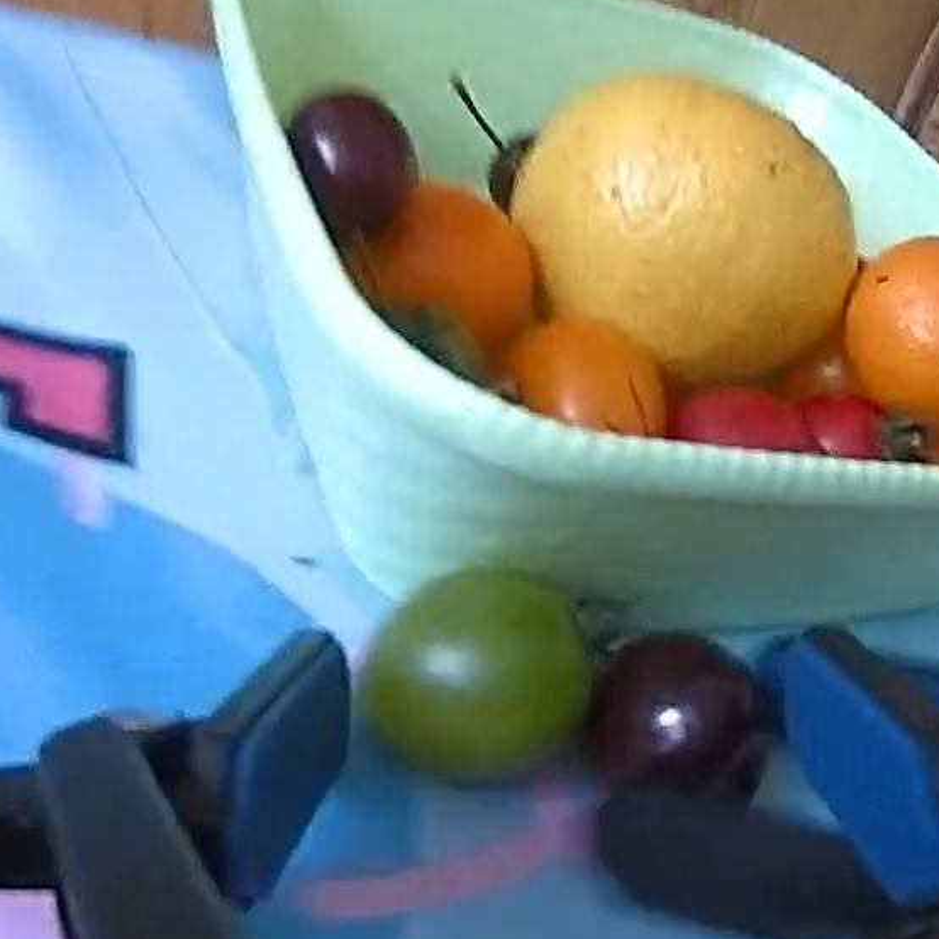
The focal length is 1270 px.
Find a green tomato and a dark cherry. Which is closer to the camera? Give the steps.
Green tomato: at (477, 666), depth ≈ 15.8 cm
Dark cherry: at (355, 161), depth ≈ 19.3 cm
Compare the depths: 15.8 < 19.3
Closer: green tomato
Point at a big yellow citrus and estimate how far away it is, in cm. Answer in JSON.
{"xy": [685, 226], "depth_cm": 21.9}
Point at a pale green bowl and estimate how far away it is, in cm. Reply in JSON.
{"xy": [727, 539], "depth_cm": 17.1}
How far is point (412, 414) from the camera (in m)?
0.148
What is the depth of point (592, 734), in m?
0.170
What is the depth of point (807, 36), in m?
0.408
